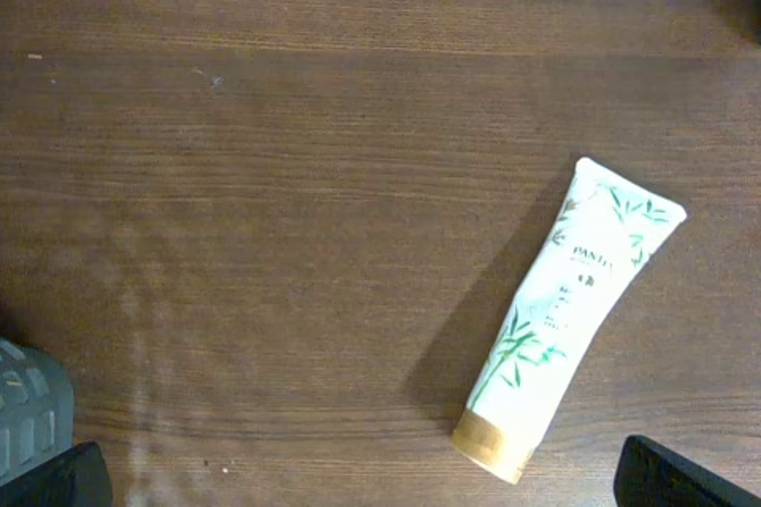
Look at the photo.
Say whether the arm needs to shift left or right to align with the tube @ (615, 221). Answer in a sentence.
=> The lateral correction needed for the tube @ (615, 221) is to the right.
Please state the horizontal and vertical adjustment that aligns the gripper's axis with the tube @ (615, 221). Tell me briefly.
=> Move 16.2cm right and 3.6cm down.
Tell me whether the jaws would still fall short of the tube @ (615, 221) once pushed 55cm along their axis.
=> No
